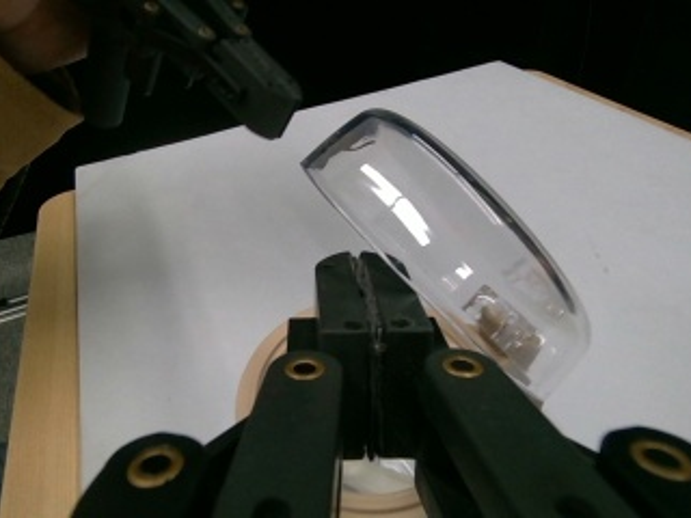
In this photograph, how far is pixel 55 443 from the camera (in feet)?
0.772

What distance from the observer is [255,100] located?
0.636ft

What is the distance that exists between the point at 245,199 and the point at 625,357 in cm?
28.3

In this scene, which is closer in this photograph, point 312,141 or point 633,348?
point 633,348

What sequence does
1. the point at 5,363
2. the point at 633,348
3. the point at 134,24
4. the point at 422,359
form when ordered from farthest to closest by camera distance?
1. the point at 5,363
2. the point at 633,348
3. the point at 134,24
4. the point at 422,359

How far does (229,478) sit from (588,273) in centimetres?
30.0

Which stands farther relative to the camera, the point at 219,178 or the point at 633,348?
the point at 219,178

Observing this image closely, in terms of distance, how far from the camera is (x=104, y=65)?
9.54 inches

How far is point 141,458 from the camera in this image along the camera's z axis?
0.180ft

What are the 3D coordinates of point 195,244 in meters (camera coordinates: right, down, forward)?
(-0.112, -0.011, 0.345)

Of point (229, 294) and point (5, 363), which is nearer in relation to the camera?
point (229, 294)

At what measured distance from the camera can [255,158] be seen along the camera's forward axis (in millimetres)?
435

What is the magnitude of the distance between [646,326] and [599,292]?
1.22 inches

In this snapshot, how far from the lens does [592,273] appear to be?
0.301m

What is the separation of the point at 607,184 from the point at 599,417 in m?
0.211

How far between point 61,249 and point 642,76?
5.208 ft

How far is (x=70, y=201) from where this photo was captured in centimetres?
41.5

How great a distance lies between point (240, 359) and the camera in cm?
26.5

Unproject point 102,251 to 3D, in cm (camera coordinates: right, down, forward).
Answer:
(-18.5, -0.6, 34.5)

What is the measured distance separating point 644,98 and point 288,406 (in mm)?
1718

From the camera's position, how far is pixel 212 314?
11.51 inches

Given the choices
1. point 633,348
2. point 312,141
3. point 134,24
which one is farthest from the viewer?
point 312,141

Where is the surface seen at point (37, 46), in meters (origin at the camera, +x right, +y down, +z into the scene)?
(-0.168, -0.116, 0.245)
